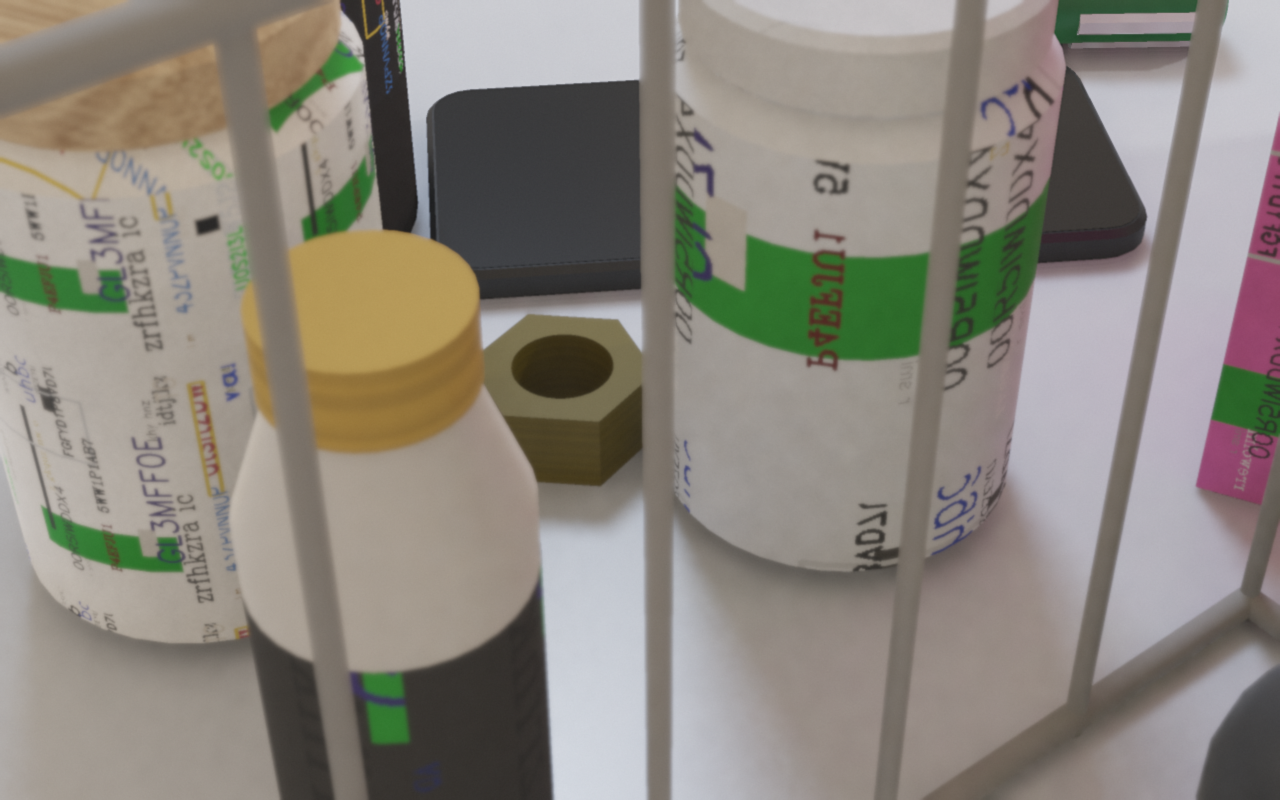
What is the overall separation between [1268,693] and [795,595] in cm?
10.2

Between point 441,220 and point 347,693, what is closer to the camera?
point 347,693

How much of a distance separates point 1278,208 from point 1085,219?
10.1cm

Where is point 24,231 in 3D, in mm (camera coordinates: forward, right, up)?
(308, -92, 25)

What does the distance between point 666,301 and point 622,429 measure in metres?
0.178

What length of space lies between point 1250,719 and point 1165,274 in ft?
0.218

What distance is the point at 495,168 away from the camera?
474 millimetres

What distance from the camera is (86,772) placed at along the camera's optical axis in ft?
1.142

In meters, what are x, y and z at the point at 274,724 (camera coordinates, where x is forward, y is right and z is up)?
(0.294, -0.052, -0.047)

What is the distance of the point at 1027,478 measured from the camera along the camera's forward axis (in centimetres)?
40.3

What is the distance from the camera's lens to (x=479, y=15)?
1.787ft

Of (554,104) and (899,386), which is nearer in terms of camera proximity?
(899,386)

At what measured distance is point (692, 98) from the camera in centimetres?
33.2

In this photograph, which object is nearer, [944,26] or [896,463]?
[944,26]

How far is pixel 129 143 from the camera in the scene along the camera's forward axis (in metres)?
0.300

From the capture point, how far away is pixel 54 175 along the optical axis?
303mm

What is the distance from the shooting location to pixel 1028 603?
0.377 m
